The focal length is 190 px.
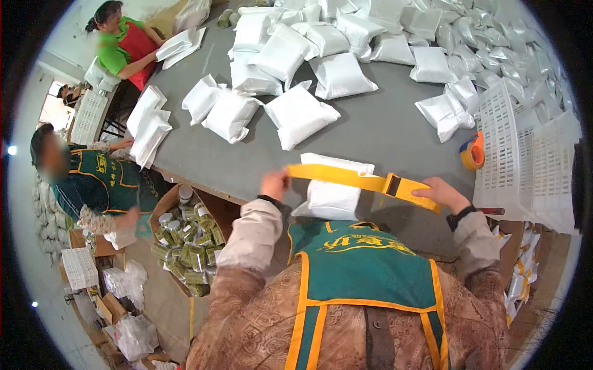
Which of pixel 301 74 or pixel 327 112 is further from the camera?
pixel 301 74

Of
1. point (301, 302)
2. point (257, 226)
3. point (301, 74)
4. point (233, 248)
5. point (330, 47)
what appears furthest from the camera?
point (301, 74)

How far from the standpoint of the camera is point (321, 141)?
0.614m

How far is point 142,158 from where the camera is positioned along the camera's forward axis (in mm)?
683

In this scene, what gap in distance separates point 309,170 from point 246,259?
0.303 metres

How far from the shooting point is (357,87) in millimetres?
549

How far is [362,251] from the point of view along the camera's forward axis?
27.2 centimetres

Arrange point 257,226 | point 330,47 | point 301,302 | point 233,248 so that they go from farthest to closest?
point 330,47 → point 257,226 → point 233,248 → point 301,302

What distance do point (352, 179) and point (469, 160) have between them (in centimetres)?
50.8

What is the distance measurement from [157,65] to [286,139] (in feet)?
3.618

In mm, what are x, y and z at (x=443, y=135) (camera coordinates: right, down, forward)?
(518, -179, 512)

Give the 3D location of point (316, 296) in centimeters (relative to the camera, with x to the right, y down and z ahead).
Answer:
(2.1, 12.9, 19.2)

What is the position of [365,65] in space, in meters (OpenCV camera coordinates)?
(0.269, -0.481, 0.611)

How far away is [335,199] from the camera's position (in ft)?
1.656

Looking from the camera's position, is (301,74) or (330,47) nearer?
(330,47)

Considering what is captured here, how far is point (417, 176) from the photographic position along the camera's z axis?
57.4 cm

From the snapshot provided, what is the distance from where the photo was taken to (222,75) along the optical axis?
28.25 inches

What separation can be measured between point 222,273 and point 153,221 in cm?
96.7

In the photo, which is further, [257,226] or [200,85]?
[200,85]

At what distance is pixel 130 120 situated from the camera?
78.1 centimetres

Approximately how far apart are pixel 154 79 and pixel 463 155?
1.693 m

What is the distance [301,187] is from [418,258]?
1.385 ft

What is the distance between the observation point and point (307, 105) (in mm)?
562
